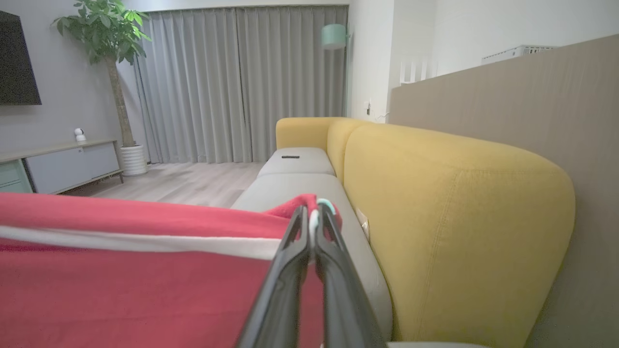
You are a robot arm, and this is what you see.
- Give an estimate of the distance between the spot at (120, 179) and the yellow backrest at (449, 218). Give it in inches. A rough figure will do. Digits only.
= 137
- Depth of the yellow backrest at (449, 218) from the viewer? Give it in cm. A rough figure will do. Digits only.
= 44
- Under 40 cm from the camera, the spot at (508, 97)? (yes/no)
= No.
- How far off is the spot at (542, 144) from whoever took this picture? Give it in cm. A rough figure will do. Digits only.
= 53
